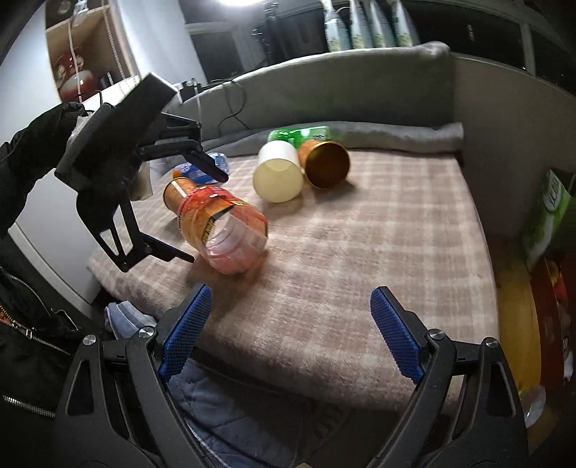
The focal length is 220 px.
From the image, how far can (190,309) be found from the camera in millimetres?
88

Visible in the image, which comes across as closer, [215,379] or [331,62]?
[215,379]

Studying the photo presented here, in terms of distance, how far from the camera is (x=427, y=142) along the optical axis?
0.315 m

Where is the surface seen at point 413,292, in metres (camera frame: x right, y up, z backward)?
(0.114, -0.060, -0.175)

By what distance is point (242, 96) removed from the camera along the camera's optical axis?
18.63 inches

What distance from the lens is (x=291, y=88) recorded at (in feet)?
1.376

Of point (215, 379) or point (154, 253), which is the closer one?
point (154, 253)

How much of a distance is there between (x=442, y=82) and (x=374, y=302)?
16.68 inches

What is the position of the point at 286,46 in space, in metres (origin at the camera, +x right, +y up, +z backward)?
(-0.016, 1.048, -0.970)

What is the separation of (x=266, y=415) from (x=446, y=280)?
25.9 centimetres

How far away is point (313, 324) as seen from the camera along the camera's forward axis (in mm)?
185

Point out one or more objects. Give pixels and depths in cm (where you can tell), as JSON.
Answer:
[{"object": "copper cup", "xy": [324, 164], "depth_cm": 32.5}, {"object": "white cup", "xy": [277, 176], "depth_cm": 31.4}, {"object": "green bottle", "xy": [301, 135], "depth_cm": 39.4}, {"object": "grey padded wall", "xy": [324, 94], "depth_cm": 40.2}, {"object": "green carton", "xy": [545, 212]}]

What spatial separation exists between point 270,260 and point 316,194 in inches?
5.25

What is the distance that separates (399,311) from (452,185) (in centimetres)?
27.6

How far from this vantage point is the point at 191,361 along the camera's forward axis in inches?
8.93

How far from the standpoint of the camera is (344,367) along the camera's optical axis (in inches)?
5.81

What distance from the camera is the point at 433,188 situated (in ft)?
0.883

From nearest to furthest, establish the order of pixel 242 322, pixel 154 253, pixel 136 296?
pixel 154 253, pixel 242 322, pixel 136 296
